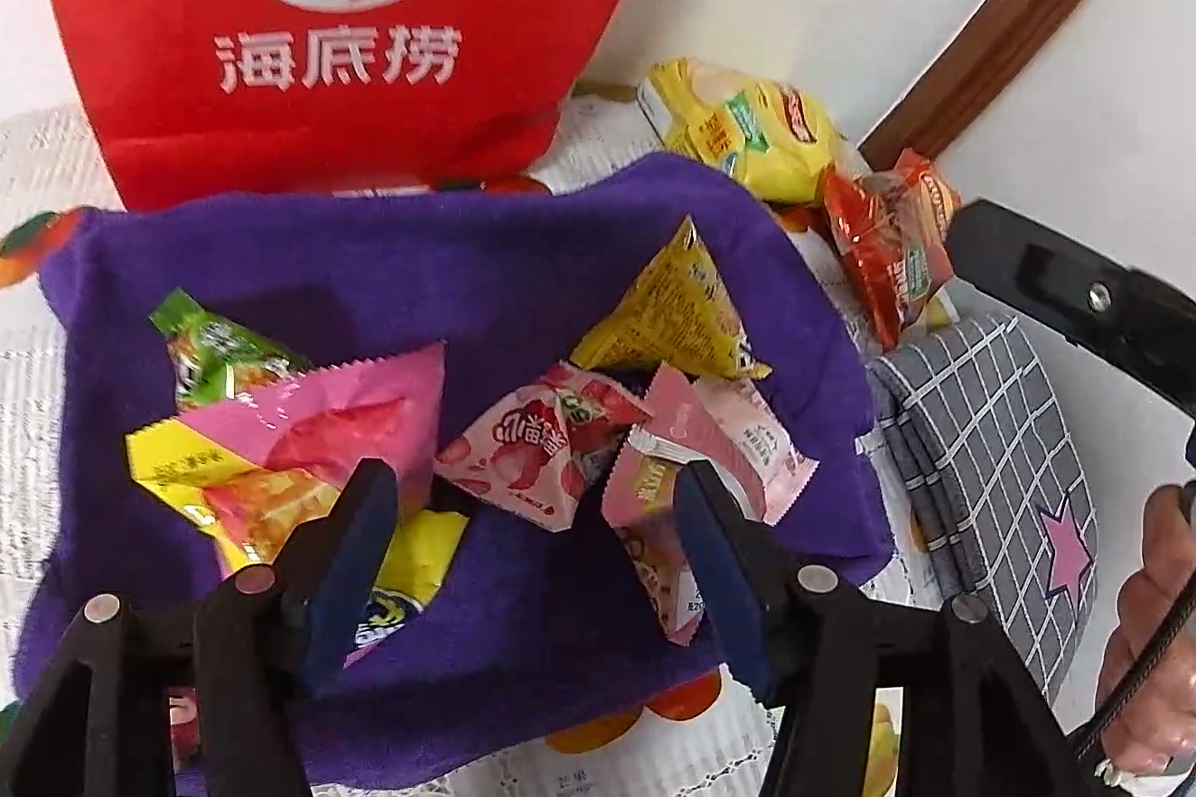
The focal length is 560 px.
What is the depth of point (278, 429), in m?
0.143
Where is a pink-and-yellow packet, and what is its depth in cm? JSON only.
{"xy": [329, 424], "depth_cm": 14.6}
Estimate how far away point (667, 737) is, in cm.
17.7
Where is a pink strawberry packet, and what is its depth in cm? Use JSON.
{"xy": [537, 442], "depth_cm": 18.7}
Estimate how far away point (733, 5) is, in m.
0.340
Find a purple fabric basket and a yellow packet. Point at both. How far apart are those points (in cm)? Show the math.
Purple fabric basket: pixel (365, 280), depth ≈ 22.6 cm
Yellow packet: pixel (681, 307), depth ≈ 21.3 cm
Offset in the image plane ≈ 13.0 cm
Depth offset = 22.6 − 21.3 = 1.3 cm
Distance = √(offset in the image plane² + depth offset²) = √(13.0² + 1.3²) = 13.1 cm
